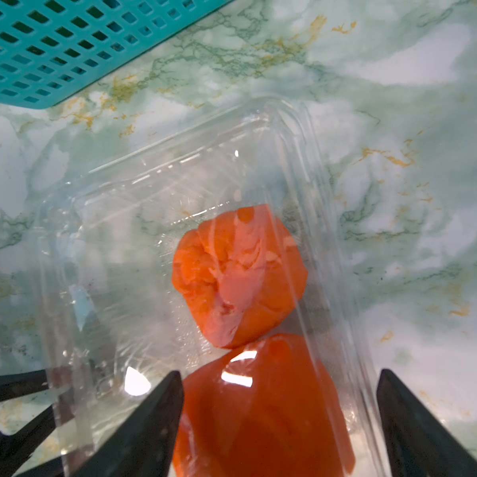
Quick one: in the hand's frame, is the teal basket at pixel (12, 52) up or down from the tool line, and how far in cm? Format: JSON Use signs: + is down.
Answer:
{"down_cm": -10.6}
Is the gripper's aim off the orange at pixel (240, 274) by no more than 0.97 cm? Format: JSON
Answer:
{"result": false}
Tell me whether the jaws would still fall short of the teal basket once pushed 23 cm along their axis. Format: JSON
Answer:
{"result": false}
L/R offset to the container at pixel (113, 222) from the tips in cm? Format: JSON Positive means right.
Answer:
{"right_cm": -11.5}
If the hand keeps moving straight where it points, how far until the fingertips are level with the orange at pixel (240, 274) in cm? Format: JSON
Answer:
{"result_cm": 4.1}
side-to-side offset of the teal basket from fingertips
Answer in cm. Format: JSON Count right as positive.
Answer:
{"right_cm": -14.7}
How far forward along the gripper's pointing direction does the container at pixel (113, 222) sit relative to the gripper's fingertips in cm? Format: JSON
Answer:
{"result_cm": 11.0}
